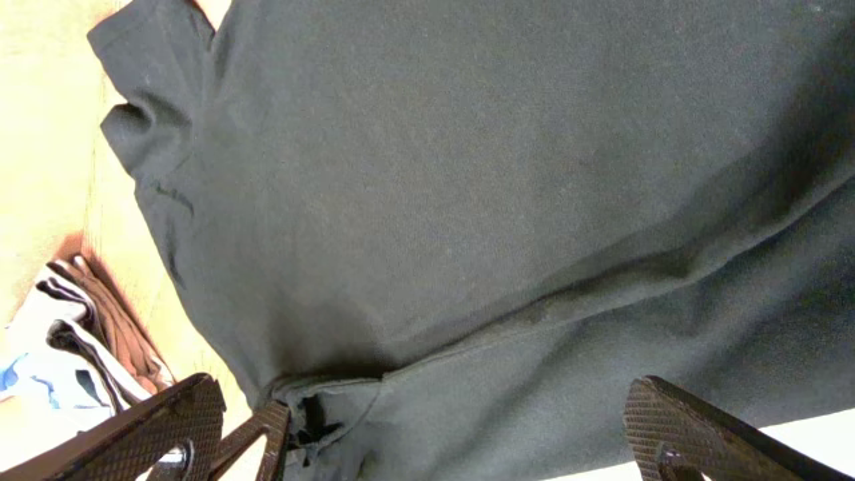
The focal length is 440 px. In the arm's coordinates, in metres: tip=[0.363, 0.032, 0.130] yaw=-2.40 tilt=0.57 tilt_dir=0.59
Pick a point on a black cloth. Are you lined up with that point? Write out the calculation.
Black cloth: at (497, 202)
Where the gripper would land: (582, 229)
Offset right in the picture ≈ -0.046 m
Offset up in the picture ≈ 0.006 m
Picture right, in the arm's axes = (cos(yaw), sin(yaw)) = (cos(-2.40), sin(-2.40)) = (-0.737, -0.675)
Picture up, in the arm's axes = (-sin(yaw), cos(yaw)) = (0.675, -0.737)
Move = offset right · picture right + offset up · picture up = -0.046 · (-0.737, -0.675) + 0.006 · (0.675, -0.737) = (0.038, 0.027) m
Target = tip + move = (0.363, 0.032) + (0.038, 0.027) = (0.401, 0.059) m
Distance to move = √(0.038² + 0.027²) = 0.047 m
Lined up (within 0.02 m)? 0.047 ≥ 0.02, so no
